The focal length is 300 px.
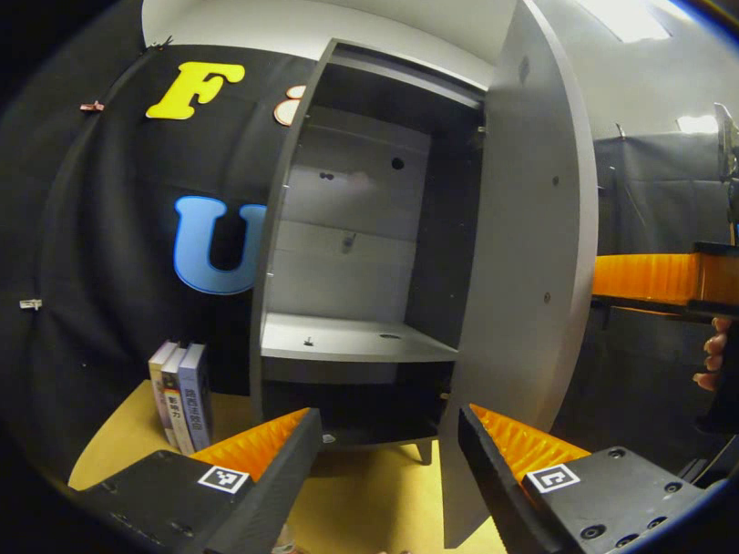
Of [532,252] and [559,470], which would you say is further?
[532,252]

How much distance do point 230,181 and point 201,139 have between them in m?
0.20

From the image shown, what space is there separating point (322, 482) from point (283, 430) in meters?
0.53

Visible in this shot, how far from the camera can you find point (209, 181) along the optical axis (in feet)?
2.44

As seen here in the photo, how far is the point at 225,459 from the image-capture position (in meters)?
0.08

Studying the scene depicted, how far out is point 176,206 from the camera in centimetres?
70.8

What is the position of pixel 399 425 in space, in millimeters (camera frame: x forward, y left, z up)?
(538, -58, -357)

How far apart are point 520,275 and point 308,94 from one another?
1.523 ft

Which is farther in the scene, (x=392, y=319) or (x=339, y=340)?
(x=392, y=319)

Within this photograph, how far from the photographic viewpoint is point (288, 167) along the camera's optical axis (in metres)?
0.40

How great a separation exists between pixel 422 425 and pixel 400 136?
85.7 centimetres

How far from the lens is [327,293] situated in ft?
2.41

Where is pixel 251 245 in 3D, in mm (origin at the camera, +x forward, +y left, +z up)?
(811, 350, 104)

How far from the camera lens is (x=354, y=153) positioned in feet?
2.38

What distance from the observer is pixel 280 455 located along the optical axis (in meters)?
0.09

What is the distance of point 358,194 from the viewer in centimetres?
73.7

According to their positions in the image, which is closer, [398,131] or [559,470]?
[559,470]

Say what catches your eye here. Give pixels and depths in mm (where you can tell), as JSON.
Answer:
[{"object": "grey cabinet", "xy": [354, 215], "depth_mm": 738}, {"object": "grey shelf", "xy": [345, 343], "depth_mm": 517}, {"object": "yellow table", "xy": [364, 497]}]
